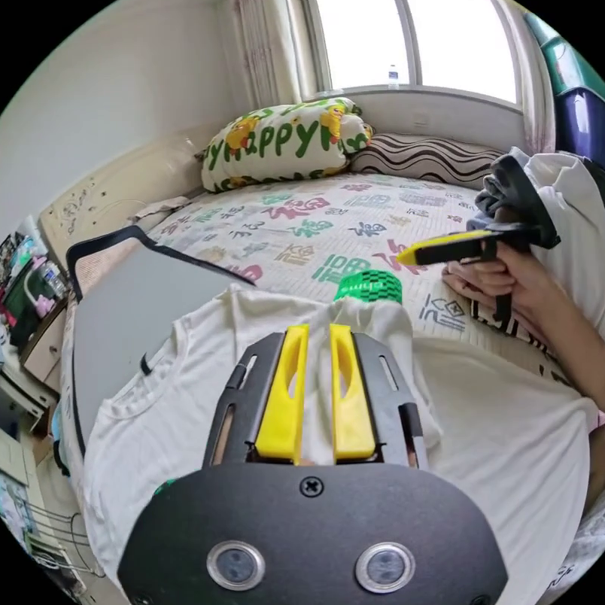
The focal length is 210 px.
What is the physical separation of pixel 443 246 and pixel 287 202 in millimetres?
669

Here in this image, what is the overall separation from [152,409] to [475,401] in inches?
15.47

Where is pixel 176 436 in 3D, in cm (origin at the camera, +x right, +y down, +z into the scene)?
(-15.2, 15.2, 19.1)

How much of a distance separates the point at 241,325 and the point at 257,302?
41 mm

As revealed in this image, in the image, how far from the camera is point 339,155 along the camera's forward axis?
89.4cm

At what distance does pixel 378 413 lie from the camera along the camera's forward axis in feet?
0.215

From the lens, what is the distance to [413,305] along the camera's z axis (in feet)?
0.924

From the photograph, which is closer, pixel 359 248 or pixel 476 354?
pixel 476 354

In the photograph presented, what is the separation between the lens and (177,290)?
0.431m

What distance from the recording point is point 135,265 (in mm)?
674

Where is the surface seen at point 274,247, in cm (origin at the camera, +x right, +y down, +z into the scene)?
(-6.6, -12.7, 48.2)

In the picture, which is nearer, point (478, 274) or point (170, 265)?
point (478, 274)

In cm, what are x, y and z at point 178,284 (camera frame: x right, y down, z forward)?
(-29.3, -4.8, 45.4)

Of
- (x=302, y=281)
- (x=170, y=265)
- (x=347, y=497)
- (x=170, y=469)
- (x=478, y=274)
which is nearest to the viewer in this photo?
(x=347, y=497)

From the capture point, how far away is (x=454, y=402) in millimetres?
163

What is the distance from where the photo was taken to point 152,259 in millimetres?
655

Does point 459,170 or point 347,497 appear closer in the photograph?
point 347,497

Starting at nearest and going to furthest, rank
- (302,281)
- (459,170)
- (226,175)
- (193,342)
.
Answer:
1. (193,342)
2. (302,281)
3. (459,170)
4. (226,175)

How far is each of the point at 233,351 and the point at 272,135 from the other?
1.129 meters

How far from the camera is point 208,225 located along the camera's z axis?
762 mm

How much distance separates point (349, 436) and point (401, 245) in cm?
42.3

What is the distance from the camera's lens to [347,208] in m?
0.592

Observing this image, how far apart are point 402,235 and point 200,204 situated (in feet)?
3.795
